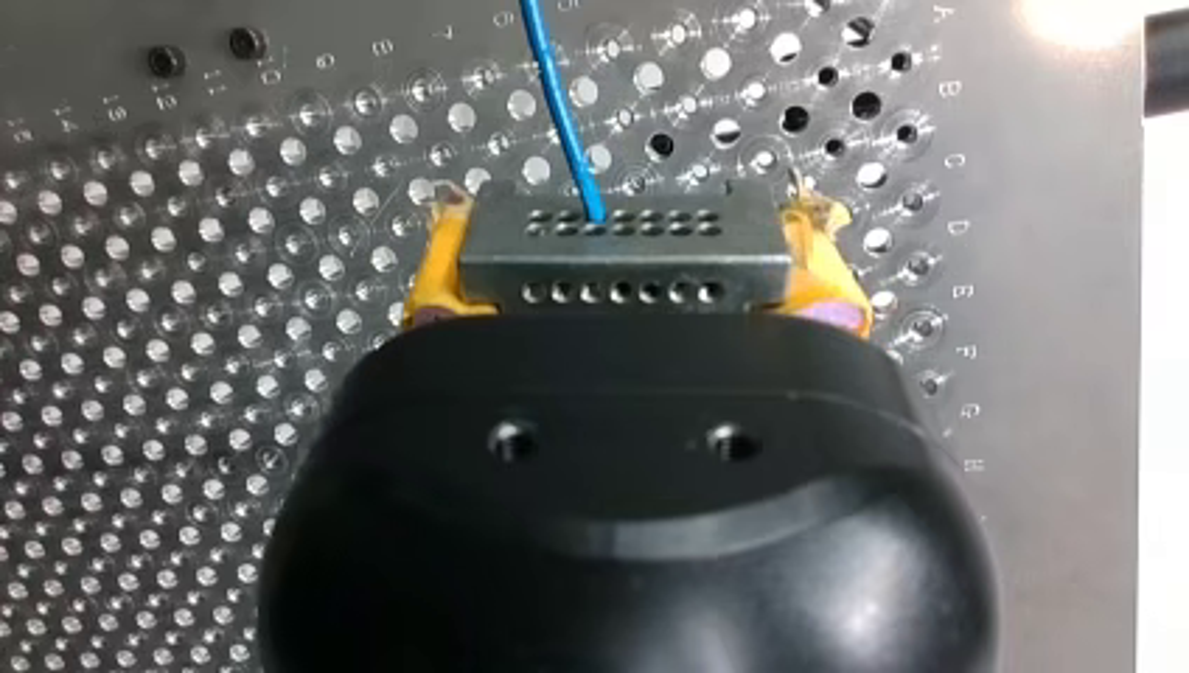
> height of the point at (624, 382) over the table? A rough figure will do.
19 cm
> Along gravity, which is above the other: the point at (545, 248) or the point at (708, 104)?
the point at (545, 248)
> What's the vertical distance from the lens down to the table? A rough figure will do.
26 cm
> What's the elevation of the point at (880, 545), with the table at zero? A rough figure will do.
20 cm
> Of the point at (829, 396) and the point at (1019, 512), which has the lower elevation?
the point at (1019, 512)
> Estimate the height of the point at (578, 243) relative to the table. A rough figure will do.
15 cm
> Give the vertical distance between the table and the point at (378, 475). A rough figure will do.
20 cm
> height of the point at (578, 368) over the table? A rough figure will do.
18 cm
